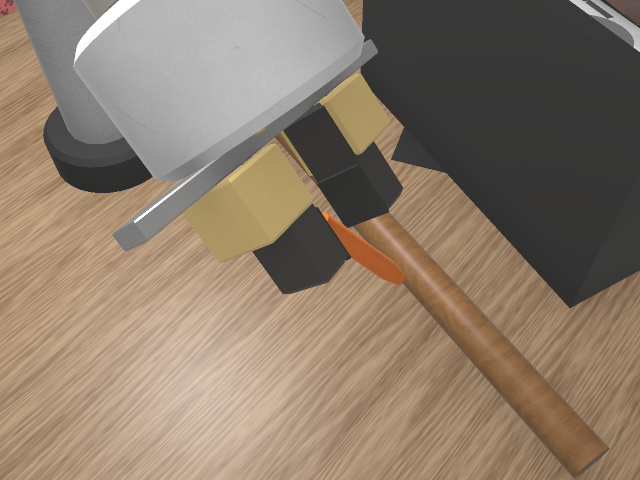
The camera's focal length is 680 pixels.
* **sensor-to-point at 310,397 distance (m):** 0.40
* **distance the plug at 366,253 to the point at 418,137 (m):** 0.31
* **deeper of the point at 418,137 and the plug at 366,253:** point at 418,137
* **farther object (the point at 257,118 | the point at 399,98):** point at 399,98
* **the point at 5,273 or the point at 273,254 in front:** point at 273,254
